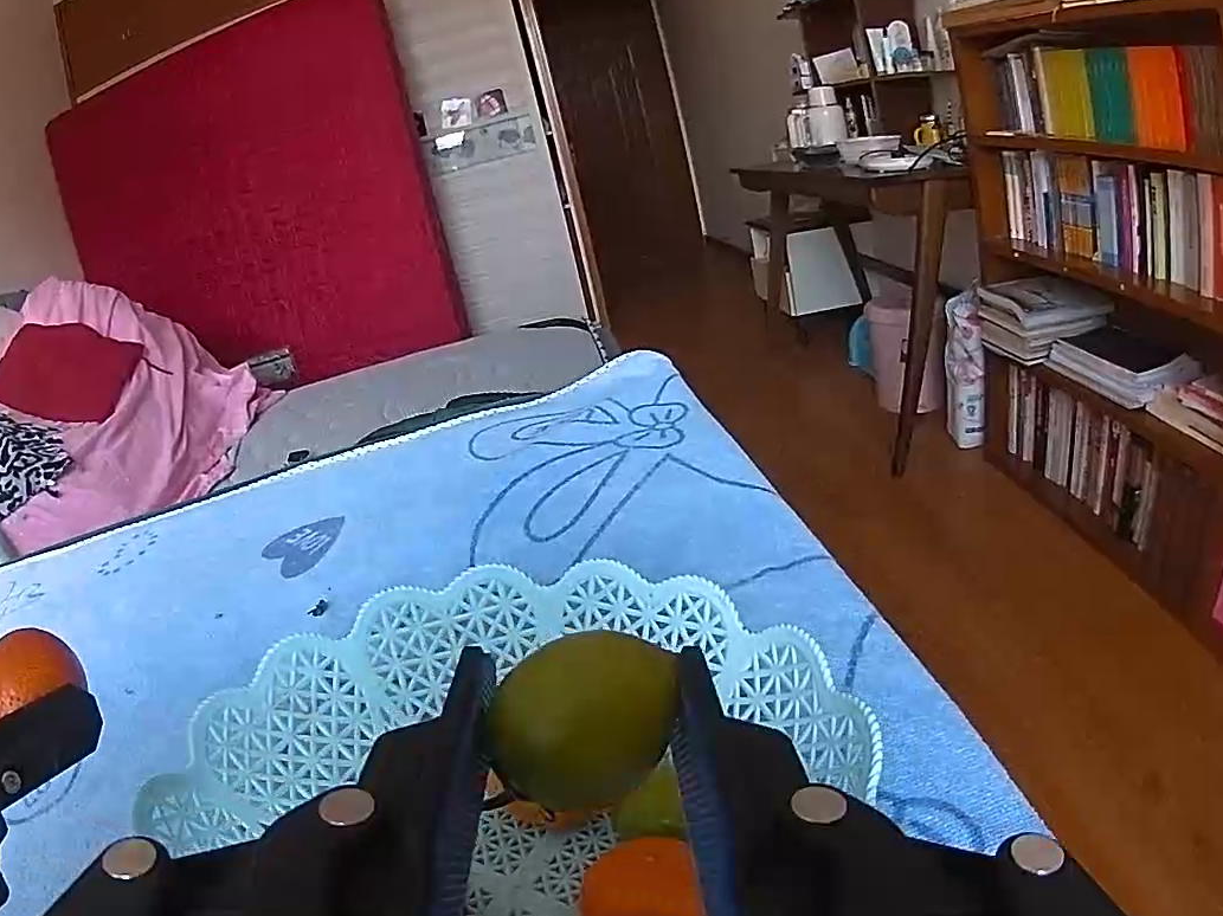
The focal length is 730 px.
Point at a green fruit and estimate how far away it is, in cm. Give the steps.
Location: (584, 736)
Endpoints: (495, 691), (665, 748)
Size in the image = √((665 - 495)² + (748 - 691)²) = 179 px
Physical size ≈ 2.7 cm
Distance = focal length · physical size / size in the image = 730 · 2.7 / 179 = 11.0 cm
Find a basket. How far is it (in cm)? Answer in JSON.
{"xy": [301, 720], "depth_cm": 24.2}
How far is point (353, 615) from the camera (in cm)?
37.2
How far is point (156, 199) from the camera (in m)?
2.77
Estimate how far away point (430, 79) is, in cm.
295.9
